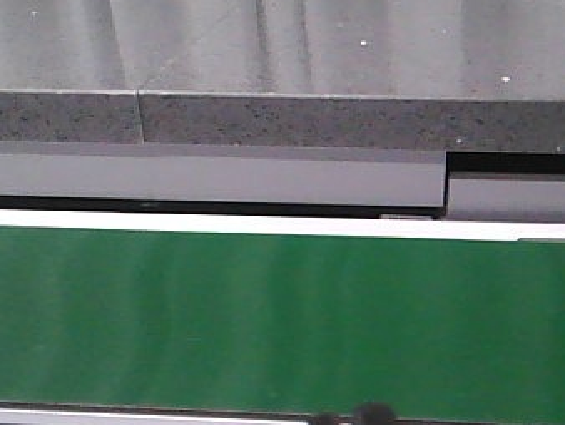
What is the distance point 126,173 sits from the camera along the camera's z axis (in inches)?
25.03

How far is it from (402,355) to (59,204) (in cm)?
40.3

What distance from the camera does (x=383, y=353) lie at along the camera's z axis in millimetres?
330

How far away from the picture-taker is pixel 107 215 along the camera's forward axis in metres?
0.644

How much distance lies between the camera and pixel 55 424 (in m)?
0.312

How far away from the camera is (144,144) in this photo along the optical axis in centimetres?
61.3

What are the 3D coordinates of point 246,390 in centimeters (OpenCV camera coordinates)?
(-1.4, 6.8, 31.3)

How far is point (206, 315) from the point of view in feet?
1.193

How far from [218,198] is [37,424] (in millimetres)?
335

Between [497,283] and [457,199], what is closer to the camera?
[497,283]

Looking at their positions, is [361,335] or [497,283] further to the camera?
[497,283]

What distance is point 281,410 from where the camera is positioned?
0.300 metres

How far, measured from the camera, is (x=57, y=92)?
605mm

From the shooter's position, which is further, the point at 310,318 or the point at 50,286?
the point at 50,286

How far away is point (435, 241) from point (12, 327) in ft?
0.671

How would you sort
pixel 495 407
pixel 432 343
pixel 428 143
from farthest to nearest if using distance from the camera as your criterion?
pixel 428 143
pixel 432 343
pixel 495 407

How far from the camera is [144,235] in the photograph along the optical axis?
438 mm

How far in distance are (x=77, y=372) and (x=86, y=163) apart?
0.330 metres

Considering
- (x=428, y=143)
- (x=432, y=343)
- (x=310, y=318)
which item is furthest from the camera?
(x=428, y=143)

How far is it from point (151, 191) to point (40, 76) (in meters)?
0.119

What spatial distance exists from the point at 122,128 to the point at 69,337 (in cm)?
28.1

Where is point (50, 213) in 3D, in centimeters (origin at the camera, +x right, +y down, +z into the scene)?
(-17.7, 0.1, 64.9)

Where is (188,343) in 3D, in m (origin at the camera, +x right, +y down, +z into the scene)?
(-0.039, 0.055, 0.345)
